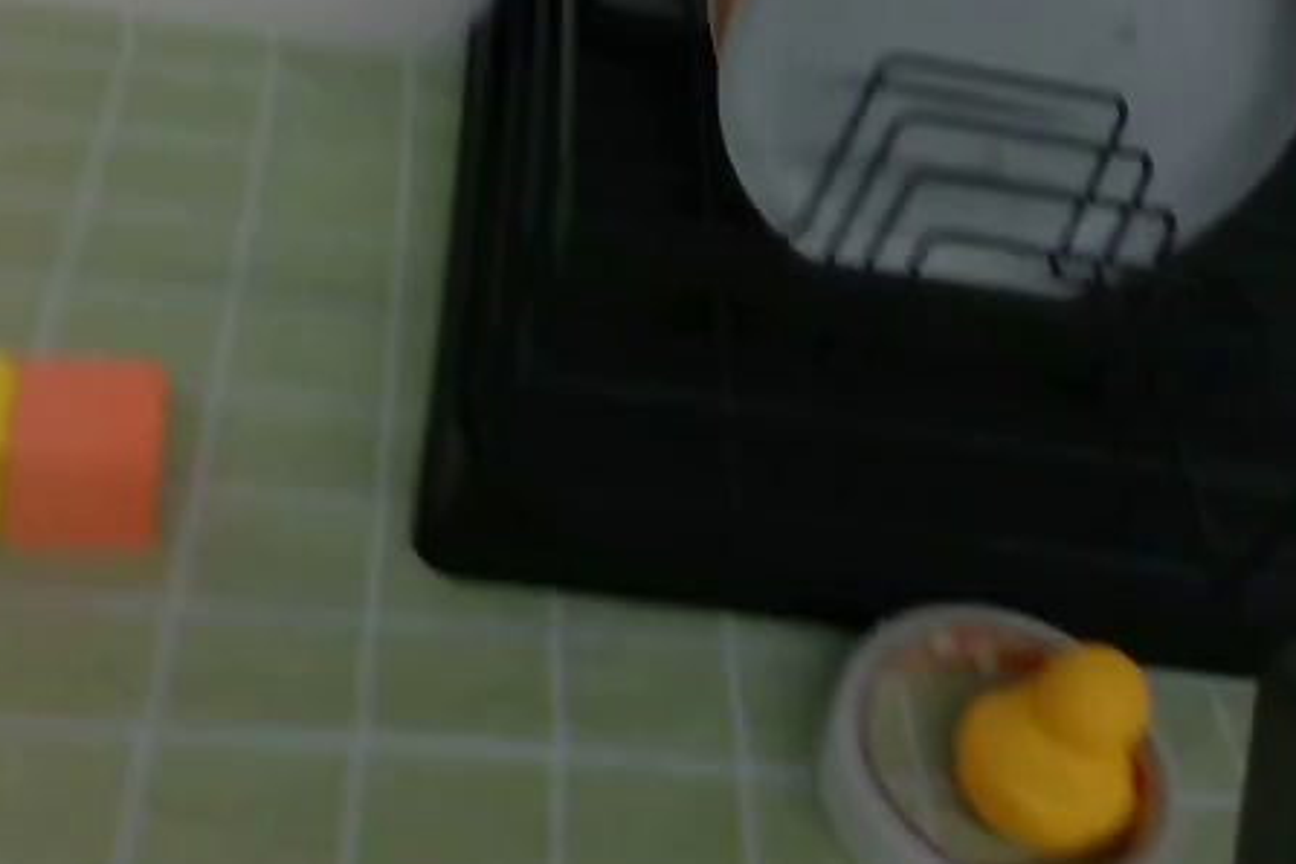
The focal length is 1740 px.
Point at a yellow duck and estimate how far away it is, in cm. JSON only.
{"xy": [1053, 749], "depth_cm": 47.2}
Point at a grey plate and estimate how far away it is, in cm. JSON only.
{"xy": [1024, 42], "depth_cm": 56.1}
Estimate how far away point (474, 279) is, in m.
0.566
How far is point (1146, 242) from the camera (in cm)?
60.8
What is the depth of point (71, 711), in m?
0.440
